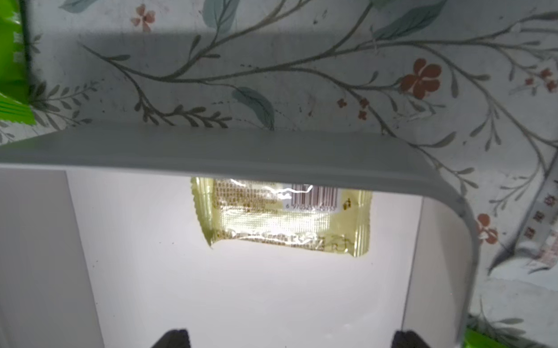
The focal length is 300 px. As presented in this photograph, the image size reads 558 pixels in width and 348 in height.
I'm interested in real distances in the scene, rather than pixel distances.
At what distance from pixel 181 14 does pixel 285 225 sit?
0.331ft

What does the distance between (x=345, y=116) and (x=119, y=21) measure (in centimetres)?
11.3

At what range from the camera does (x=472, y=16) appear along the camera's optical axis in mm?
120

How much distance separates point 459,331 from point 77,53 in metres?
0.197

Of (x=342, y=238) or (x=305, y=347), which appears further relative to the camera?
(x=305, y=347)

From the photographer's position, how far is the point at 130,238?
17.3 centimetres

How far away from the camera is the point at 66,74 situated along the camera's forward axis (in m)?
0.156

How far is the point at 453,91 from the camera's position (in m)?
0.129

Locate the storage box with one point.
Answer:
[203,148]

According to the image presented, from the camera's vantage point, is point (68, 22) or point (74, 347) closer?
point (68, 22)

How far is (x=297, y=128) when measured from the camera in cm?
14.5

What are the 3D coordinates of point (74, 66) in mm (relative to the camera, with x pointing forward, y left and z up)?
(154, 101, 50)

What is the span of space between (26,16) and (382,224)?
0.197m

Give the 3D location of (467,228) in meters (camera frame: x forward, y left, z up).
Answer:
(0.088, -0.057, -0.015)

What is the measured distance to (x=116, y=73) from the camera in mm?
152

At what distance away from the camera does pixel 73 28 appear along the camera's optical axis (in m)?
0.149

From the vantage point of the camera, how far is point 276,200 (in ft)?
0.443

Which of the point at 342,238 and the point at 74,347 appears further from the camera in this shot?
the point at 74,347
